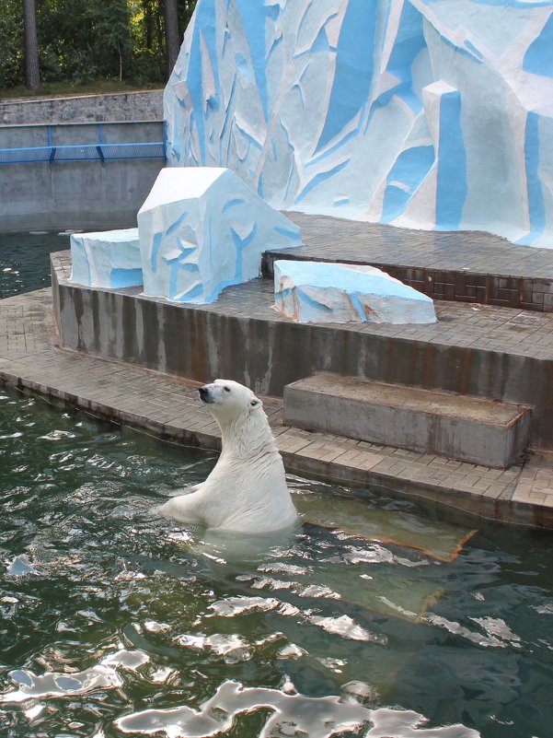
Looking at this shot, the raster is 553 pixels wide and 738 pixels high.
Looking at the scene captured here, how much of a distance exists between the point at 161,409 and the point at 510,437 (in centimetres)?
353

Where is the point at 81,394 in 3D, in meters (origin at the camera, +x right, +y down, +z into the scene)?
(-2.07, 0.27, 9.14)

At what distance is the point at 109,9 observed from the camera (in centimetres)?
3256

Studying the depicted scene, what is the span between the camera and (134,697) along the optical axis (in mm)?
4406

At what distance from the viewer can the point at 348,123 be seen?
1455 cm

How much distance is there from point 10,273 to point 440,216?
8.63 m

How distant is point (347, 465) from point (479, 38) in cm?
754

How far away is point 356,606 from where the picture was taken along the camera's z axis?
5219 millimetres

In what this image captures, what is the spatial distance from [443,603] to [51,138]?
2059 centimetres

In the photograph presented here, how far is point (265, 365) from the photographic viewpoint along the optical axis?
8.80 m

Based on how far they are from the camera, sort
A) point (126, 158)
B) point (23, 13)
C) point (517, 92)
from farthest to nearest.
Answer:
point (23, 13)
point (126, 158)
point (517, 92)

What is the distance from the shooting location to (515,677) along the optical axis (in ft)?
15.0

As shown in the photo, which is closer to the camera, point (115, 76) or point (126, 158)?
point (126, 158)

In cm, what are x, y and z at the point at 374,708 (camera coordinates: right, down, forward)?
(49, 169, 429)

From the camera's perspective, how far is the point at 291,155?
15.6 metres

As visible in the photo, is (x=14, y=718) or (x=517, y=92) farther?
(x=517, y=92)

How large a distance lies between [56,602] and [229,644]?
1189 millimetres

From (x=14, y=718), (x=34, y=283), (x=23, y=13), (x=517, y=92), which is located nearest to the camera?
(x=14, y=718)

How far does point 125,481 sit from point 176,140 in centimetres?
1605

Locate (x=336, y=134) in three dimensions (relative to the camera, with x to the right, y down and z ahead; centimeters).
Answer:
(103, -401, 1474)

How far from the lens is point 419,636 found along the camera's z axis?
492 centimetres

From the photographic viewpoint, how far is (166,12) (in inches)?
1207

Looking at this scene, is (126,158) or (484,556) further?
(126,158)
